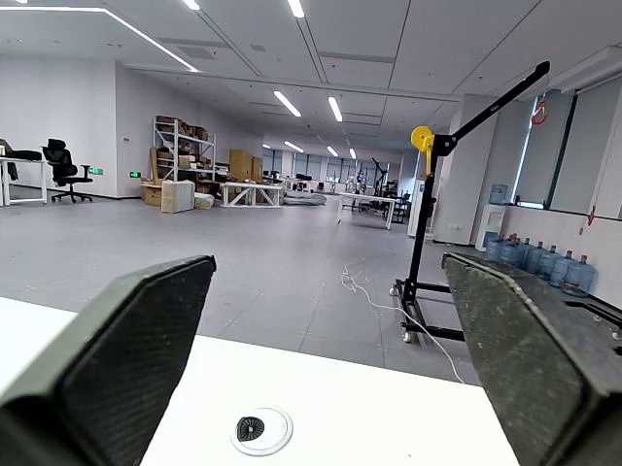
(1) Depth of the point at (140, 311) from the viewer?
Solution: It's about 6.4cm away.
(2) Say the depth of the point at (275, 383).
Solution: 35.4cm or so.
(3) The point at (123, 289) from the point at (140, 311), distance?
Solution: 0.6cm
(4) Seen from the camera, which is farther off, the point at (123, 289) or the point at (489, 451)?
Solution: The point at (489, 451) is more distant.
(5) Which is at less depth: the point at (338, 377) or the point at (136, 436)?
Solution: The point at (136, 436) sits closer.
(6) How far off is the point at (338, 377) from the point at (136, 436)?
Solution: Roughly 35.1cm in a straight line.
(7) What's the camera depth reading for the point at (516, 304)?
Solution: It's 6.5cm away.
